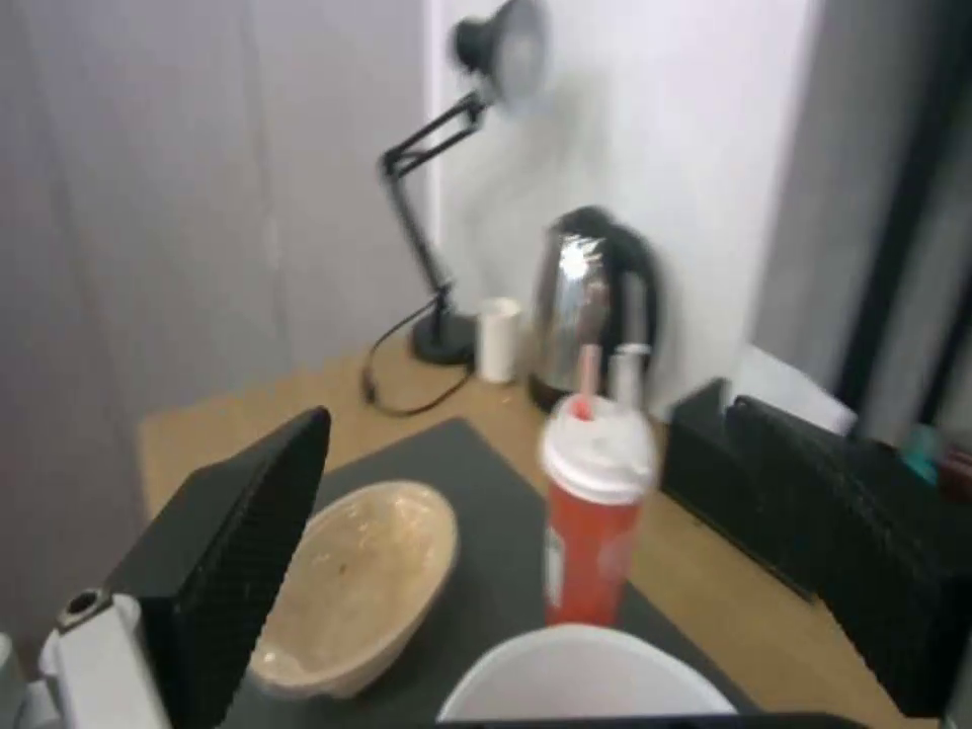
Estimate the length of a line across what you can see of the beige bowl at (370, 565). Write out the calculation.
Real size ≈ 19.8 cm
Opposite edges: (315, 693), (407, 482)
Apparent size = sqrt((407 - 315)^2 + (693 - 482)^2) = 230 px
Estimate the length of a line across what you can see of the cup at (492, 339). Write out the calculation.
Real size ≈ 6.9 cm
Opposite edges: (477, 338), (517, 341)
Apparent size = sqrt((517 - 477)^2 + (341 - 338)^2) = 40 px
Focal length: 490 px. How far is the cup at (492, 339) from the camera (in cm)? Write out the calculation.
Distance from the camera = focal length * real size / apparent size = 490 * 6.9 / 40 = 84.5 cm
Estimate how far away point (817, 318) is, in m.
0.718
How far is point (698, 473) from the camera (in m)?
0.609
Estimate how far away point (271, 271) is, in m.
1.169
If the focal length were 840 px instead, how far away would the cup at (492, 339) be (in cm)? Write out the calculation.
Distance from the camera = focal length * real size / apparent size = 840 * 6.9 / 40 = 144.9 cm
